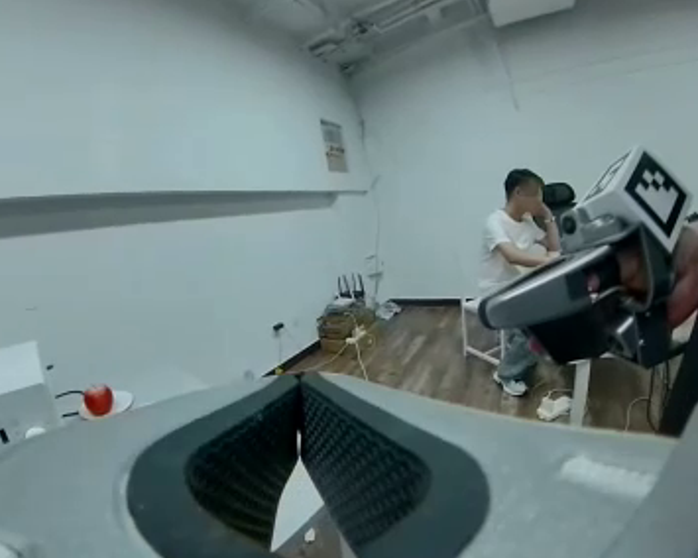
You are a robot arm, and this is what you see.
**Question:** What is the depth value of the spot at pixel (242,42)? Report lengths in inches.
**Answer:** 71.1 inches

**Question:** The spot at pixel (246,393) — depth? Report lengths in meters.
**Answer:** 0.098 meters

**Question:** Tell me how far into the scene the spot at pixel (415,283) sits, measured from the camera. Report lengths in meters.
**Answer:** 3.554 meters

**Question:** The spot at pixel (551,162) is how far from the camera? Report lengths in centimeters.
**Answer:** 264.1 centimeters

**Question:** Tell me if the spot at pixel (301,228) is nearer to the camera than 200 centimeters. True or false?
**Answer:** False

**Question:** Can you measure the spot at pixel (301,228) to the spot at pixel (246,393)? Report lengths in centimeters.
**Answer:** 260.9 centimeters

